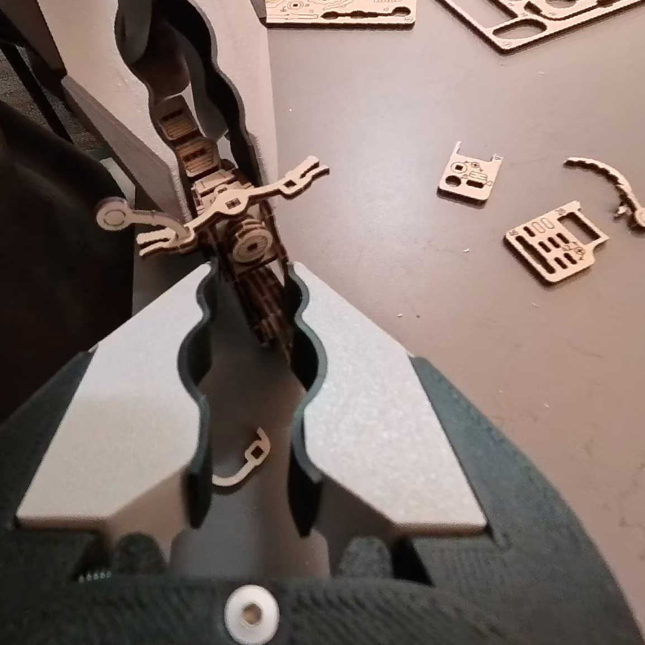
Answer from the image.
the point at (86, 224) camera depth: 20.1 cm
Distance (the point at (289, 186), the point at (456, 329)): 9.1 cm
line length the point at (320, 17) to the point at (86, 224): 19.5 cm
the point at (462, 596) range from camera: 6.0 cm
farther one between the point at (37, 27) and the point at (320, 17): the point at (320, 17)
